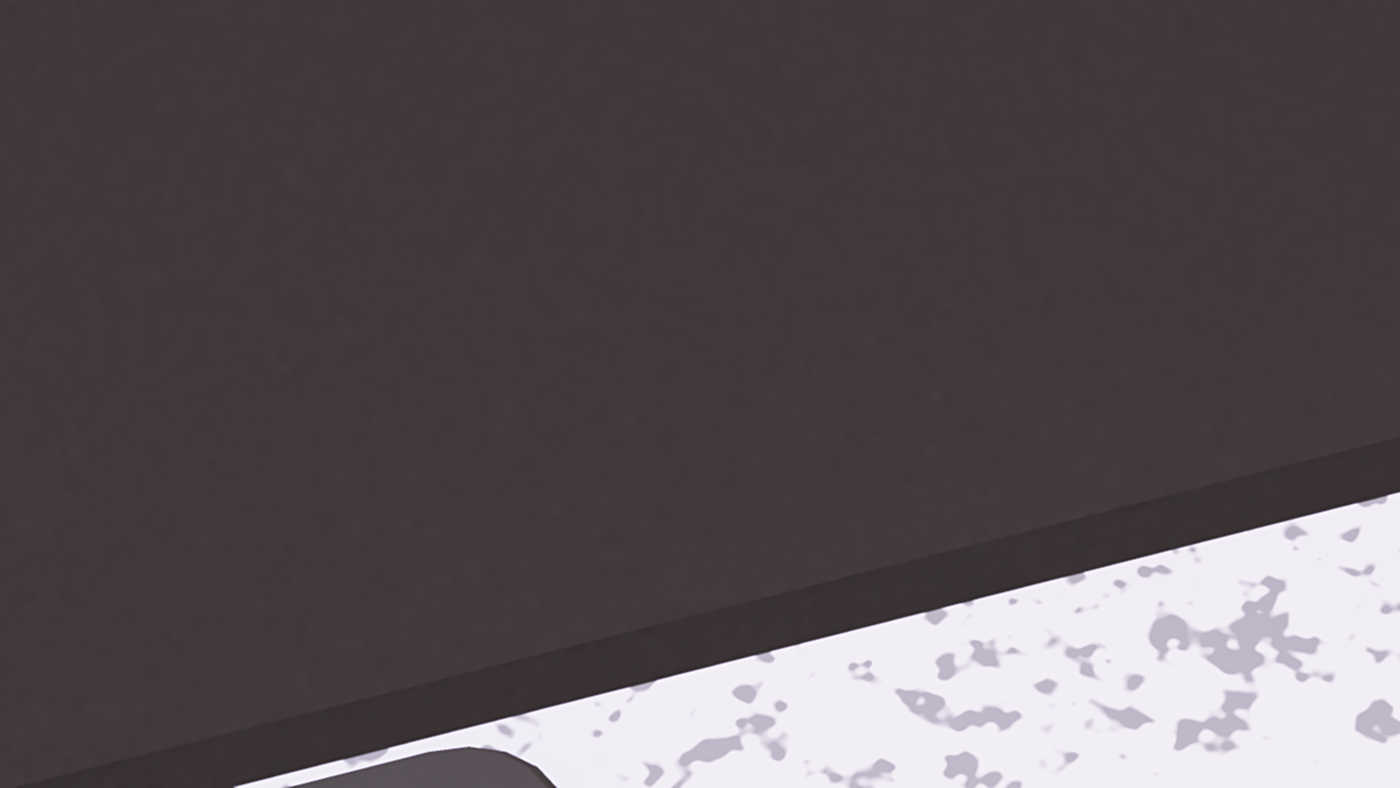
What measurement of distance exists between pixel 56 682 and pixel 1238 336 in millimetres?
152

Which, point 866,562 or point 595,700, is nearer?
point 866,562

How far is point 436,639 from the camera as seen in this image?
27.8cm

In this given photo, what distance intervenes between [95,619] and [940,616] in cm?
21.0

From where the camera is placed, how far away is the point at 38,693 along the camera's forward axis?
10.72 inches

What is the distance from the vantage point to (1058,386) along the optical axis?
267mm

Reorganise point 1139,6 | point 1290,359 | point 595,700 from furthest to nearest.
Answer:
1. point 595,700
2. point 1290,359
3. point 1139,6

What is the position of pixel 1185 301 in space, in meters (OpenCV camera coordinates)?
(0.058, -0.011, 0.262)

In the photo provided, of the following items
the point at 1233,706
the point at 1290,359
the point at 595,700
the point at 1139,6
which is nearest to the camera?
the point at 1139,6

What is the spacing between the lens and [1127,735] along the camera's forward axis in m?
0.407

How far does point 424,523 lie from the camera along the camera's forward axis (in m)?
0.265

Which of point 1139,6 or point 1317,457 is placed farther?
point 1317,457

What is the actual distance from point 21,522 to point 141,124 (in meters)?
0.057

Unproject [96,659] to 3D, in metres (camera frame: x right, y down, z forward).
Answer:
(-0.075, 0.033, 0.270)

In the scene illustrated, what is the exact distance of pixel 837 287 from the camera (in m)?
0.252

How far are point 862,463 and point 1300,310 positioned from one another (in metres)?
0.056

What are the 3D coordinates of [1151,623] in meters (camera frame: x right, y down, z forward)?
(0.088, 0.045, 0.425)

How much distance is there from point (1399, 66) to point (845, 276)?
66 mm

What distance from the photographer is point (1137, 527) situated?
11.28 inches

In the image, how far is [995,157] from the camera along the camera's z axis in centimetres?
24.4

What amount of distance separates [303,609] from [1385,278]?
0.138 metres

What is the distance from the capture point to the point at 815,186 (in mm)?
242

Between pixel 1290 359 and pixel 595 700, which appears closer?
pixel 1290 359
